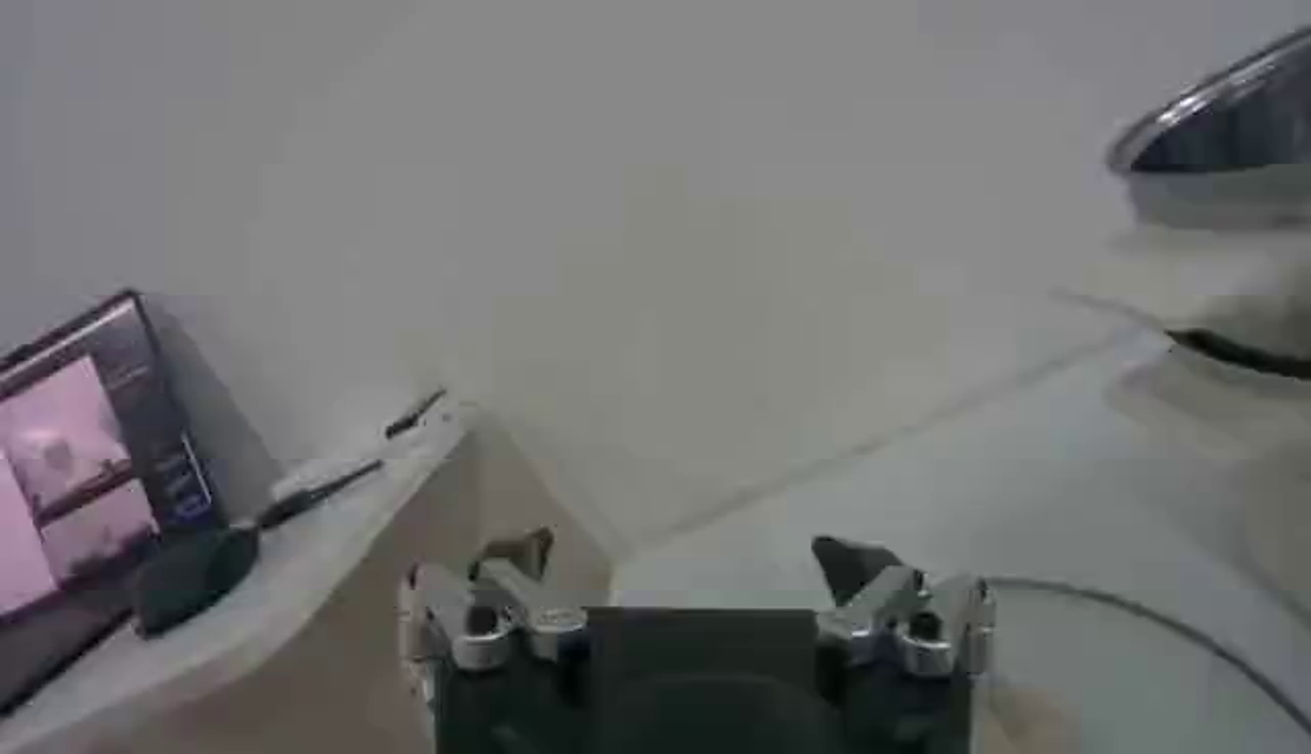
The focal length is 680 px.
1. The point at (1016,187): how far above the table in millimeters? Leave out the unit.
163
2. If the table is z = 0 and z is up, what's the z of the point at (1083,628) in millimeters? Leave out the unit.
0
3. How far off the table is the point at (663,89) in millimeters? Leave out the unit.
370
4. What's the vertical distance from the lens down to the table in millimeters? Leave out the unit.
306
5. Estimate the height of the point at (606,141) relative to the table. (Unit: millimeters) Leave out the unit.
356
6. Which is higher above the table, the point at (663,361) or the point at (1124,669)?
point at (663,361)
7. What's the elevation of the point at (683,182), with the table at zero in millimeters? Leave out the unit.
296
